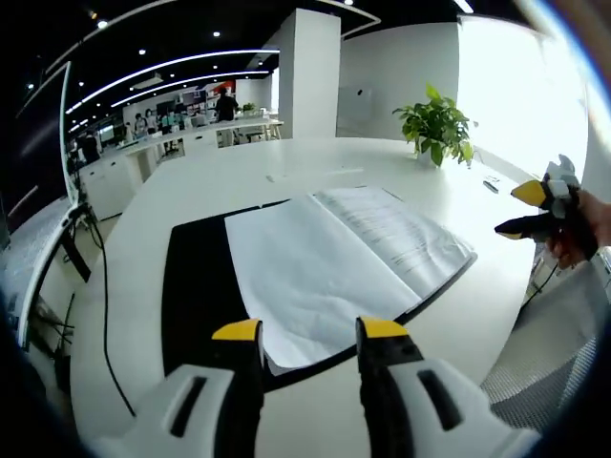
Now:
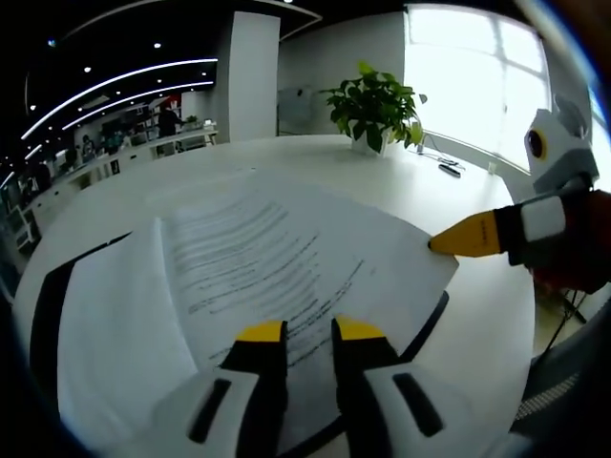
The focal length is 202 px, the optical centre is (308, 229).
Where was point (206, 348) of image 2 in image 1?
[389, 256]
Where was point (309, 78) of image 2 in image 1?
[368, 78]
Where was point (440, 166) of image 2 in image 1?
[484, 182]
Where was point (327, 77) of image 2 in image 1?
[386, 80]
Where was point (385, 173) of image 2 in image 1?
[444, 184]
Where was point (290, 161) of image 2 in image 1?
[377, 165]
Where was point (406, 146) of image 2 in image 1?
[459, 162]
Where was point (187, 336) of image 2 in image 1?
[378, 252]
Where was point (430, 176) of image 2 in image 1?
[475, 189]
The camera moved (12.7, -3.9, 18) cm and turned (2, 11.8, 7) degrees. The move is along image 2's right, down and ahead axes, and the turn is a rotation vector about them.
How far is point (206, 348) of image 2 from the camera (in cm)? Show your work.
In image 1: (389, 256)
Lens distortion: too large to triangulate
Estimated depth ≈ 10.0 cm
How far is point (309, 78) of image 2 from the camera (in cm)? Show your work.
In image 1: (368, 78)
Lens distortion: too large to triangulate
Estimated depth ≈ 255.5 cm
